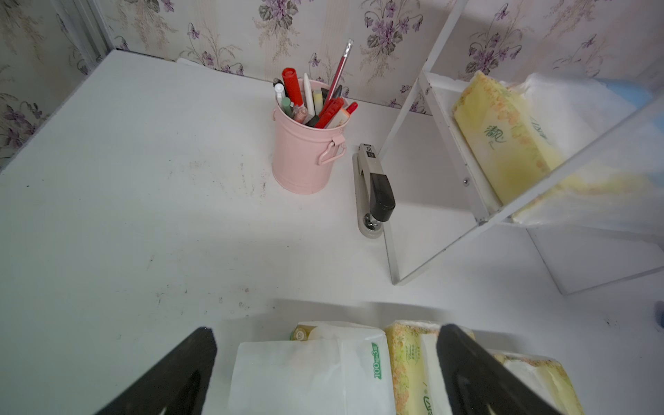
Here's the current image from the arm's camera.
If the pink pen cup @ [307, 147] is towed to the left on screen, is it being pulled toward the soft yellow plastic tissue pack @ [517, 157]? No.
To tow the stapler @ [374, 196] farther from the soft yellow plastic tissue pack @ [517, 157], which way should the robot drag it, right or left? Left.
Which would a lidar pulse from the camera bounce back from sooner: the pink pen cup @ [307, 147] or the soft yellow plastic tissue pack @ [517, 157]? The soft yellow plastic tissue pack.
